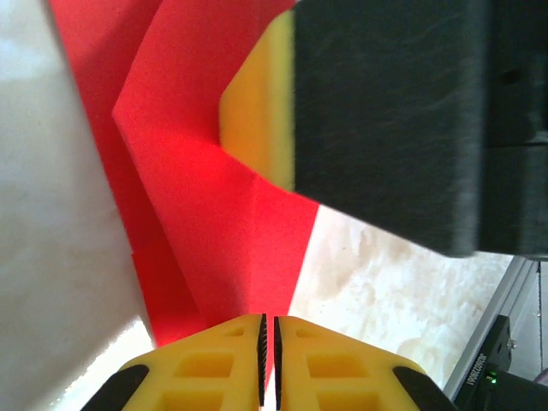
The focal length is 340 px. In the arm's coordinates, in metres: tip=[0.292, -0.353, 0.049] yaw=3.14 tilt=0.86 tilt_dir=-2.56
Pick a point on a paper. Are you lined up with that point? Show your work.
Paper: at (205, 197)
Spot straight below the gripper: (206, 305)
Offset right in the picture ≈ -0.001 m
Offset up in the picture ≈ 0.038 m
Picture right, in the arm's axes = (cos(yaw), sin(yaw)) = (cos(3.14), sin(3.14)) = (-1.000, 0.002)
Picture up, in the arm's axes = (-sin(yaw), cos(yaw)) = (-0.002, -1.000)
Move = offset right · picture right + offset up · picture up = -0.001 · (-1.000, 0.002) + 0.038 · (-0.002, -1.000) = (0.001, -0.038) m
Target = tip + move = (0.292, -0.353) + (0.001, -0.038) = (0.293, -0.391) m
Distance to move = √(0.001² + (-0.038)²) = 0.038 m
Lined up (within 0.02 m)? 0.038 ≥ 0.02, so no
